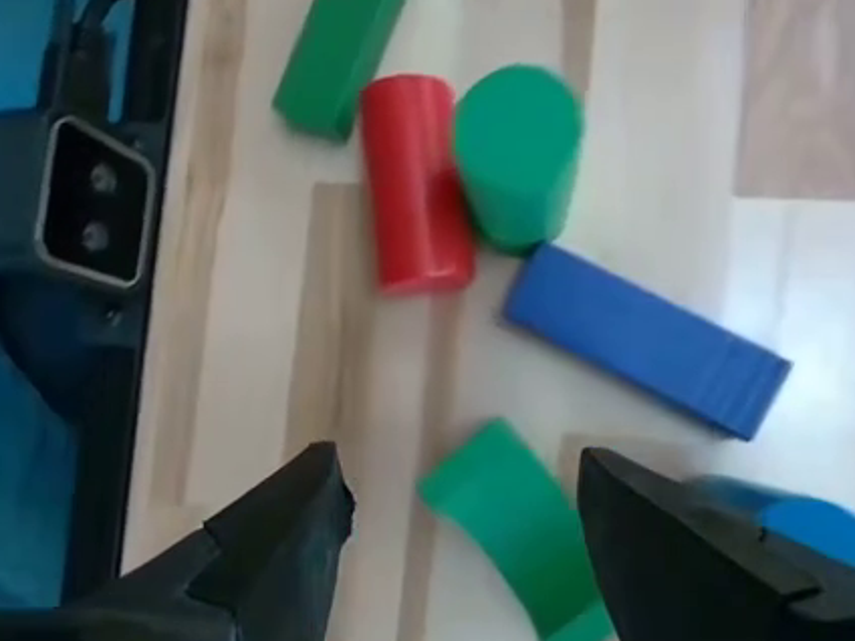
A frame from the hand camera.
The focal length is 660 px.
1. A robot computes the horizontal offset from the green bar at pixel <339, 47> to the green cylinder at pixel <519, 115> in image pixels, with x increasing rightward. Is that offset negative or positive?
Positive
2. Would pushing the green bar to the left, as seen from the camera, move it toward the green cylinder at pixel <519, 115>?
No
3. Trimming the image from the top edge downward, which of the green cylinder at pixel <519, 115> or the red cylinder at pixel <424, 244> stays visible longer?
The red cylinder
4. Suppose the image is a map with north at the top. Is the red cylinder at pixel <424, 244> north of the green cylinder at pixel <519, 115>?
No
